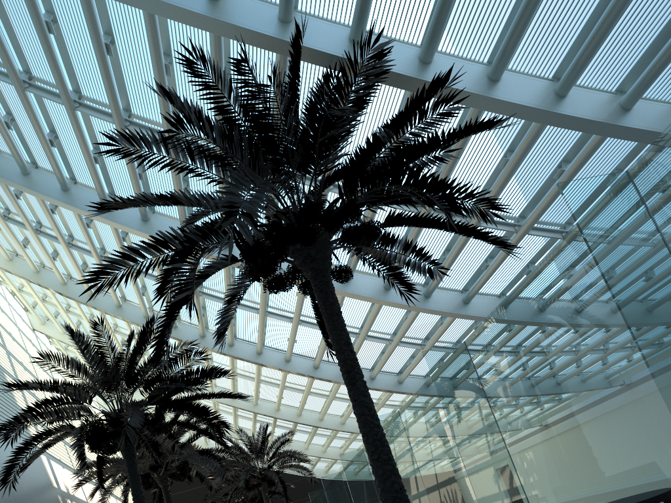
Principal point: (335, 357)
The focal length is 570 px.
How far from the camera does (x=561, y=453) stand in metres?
4.96

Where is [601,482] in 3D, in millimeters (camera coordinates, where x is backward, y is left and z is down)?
(-4526, -2110, 988)

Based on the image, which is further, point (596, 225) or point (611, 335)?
point (611, 335)

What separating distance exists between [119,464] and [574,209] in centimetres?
1434

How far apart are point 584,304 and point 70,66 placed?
9.67 m

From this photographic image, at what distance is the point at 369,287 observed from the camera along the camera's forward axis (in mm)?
13250

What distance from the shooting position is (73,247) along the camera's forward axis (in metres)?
15.9

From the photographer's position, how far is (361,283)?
13.2 meters

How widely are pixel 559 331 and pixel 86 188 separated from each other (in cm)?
1206

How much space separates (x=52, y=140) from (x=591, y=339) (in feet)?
37.6

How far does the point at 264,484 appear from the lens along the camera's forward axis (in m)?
24.4

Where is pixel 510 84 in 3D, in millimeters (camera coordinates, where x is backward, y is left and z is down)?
(-7702, -2354, -3690)

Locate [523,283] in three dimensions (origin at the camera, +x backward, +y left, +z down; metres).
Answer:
(-4.92, -1.62, -0.64)

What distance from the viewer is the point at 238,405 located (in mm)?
24210

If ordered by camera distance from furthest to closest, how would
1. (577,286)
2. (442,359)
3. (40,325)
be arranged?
1. (40,325)
2. (442,359)
3. (577,286)

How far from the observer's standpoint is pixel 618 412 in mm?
4156

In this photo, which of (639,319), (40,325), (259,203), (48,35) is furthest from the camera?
(40,325)

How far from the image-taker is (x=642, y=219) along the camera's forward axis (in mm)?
3472

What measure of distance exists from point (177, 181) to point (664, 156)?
9.65 meters

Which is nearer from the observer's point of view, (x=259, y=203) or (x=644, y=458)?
(x=644, y=458)

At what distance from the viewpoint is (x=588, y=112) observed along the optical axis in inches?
305

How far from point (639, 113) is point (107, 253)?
13475 millimetres

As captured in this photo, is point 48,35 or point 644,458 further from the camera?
point 48,35
